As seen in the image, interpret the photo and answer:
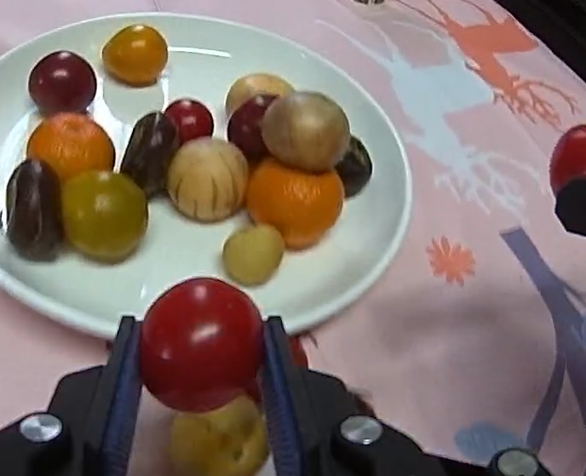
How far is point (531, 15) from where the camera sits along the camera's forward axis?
1164 mm

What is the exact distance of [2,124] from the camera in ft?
0.854

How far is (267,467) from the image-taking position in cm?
20.1

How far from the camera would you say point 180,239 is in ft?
0.829

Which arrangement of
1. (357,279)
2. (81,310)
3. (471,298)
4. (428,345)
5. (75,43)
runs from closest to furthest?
(81,310), (357,279), (428,345), (471,298), (75,43)

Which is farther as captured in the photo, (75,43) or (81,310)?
(75,43)

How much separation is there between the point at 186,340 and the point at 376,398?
152 millimetres

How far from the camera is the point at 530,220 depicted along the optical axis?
0.338m

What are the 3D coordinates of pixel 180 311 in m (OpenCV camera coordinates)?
(-0.023, 0.015, 0.107)

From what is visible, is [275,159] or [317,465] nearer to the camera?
[317,465]

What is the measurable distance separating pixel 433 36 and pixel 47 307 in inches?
16.73

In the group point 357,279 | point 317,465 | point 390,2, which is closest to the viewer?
point 317,465

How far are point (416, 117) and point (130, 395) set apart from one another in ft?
1.093

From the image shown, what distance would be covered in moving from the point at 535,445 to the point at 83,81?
0.319 metres

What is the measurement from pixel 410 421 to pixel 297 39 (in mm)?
307

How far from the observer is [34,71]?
0.862 ft

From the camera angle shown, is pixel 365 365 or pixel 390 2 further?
pixel 390 2

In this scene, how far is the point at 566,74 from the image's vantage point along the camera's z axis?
48.0 cm

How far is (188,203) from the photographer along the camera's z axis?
0.248 metres

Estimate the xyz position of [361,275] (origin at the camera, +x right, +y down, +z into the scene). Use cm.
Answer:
(3.1, 1.7, 23.4)

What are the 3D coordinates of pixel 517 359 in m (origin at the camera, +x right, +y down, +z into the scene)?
(0.126, 0.068, 0.266)

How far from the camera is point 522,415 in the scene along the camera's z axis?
0.245 metres

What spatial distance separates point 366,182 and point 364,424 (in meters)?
0.219
